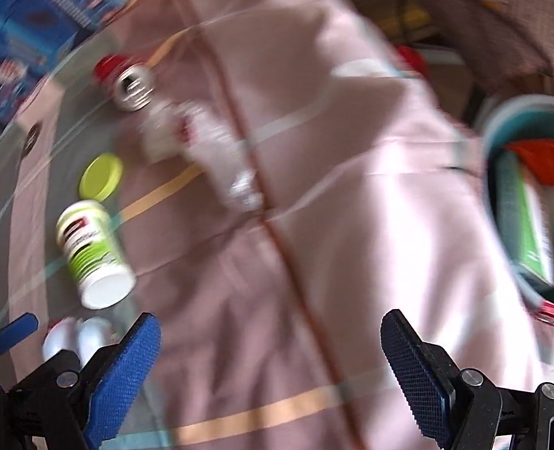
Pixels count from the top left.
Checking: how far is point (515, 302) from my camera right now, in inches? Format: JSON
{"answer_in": 5.7}

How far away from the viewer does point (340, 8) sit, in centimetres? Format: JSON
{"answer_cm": 21.7}

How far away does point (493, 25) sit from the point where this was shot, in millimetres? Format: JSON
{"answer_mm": 239}

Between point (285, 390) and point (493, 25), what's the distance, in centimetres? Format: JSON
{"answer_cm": 42.8}

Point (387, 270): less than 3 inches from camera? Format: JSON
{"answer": false}

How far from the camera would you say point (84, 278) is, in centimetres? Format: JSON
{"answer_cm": 20.8}

